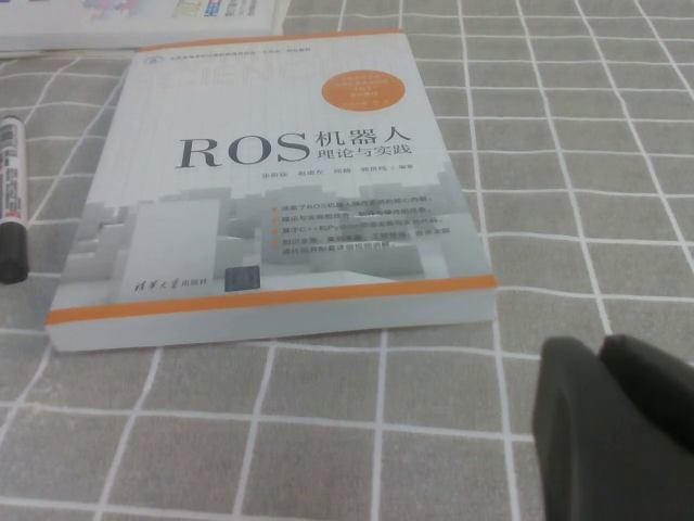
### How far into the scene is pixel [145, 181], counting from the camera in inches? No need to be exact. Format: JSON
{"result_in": 13}

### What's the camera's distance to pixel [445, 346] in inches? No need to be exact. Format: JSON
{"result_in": 11}

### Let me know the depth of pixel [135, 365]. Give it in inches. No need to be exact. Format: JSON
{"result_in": 11}

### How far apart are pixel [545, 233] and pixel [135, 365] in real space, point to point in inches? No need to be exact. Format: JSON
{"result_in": 8}

